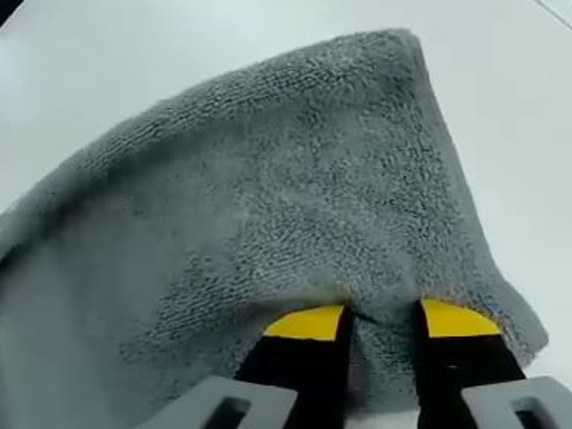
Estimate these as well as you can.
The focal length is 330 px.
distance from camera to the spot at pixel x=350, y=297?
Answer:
0.112 metres, roughly.
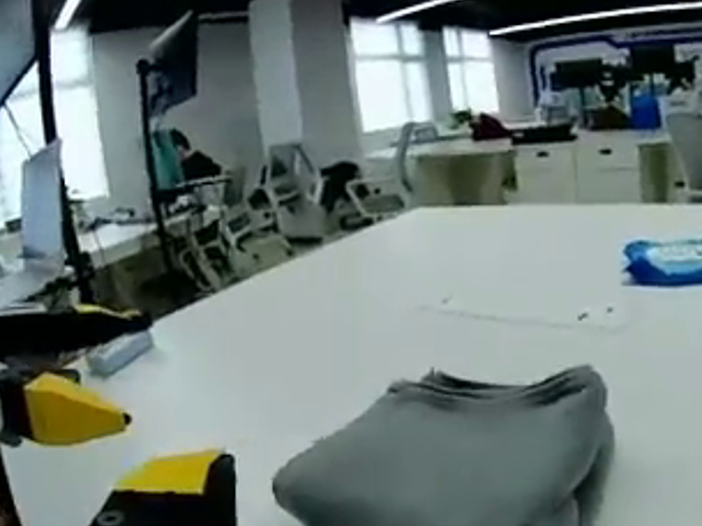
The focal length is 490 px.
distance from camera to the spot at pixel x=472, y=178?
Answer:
3.932 metres, roughly.
